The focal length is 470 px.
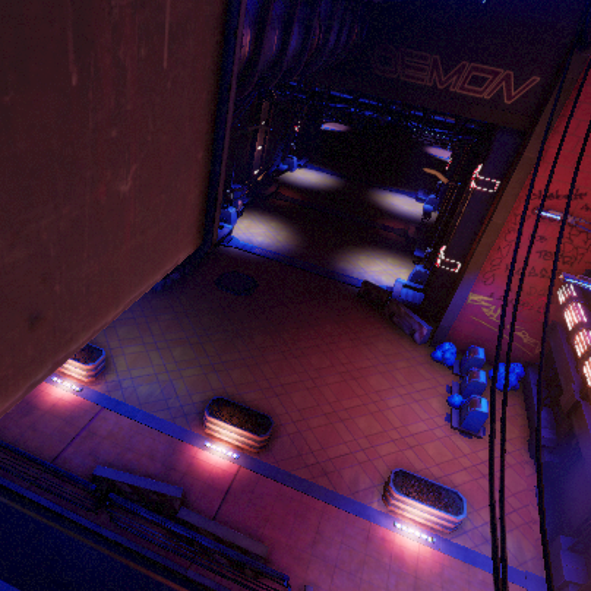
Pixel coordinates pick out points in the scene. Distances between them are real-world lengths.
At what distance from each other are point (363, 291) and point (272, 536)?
1407 centimetres

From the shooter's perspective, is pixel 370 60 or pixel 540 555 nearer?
pixel 540 555

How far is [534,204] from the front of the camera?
18.3m

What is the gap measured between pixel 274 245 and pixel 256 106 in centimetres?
951

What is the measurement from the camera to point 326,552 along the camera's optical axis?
41.5ft

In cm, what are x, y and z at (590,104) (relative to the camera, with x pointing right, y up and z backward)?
(945, 615, -1651)

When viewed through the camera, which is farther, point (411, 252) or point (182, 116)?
point (411, 252)

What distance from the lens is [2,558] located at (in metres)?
10.7

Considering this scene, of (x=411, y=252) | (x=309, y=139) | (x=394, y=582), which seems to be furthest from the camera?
(x=309, y=139)

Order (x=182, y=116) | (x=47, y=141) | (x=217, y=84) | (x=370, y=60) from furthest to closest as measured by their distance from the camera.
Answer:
(x=370, y=60) > (x=217, y=84) > (x=182, y=116) > (x=47, y=141)

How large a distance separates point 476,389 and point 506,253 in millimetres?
5489

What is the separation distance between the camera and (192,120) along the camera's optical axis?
233cm

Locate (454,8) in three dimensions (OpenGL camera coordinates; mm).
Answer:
(5590, 10287, -17960)

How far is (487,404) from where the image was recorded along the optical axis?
58.1 ft

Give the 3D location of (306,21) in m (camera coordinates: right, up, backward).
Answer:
(0.18, 5.97, -10.58)

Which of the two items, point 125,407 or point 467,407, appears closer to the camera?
point 125,407

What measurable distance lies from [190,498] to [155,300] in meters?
9.93

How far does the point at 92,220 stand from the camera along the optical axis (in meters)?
1.78

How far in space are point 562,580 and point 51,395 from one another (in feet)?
52.5

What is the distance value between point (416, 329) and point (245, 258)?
9639 millimetres

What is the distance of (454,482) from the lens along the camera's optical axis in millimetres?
15742

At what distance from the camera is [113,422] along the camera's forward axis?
14.6 meters

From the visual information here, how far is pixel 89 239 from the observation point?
180 centimetres
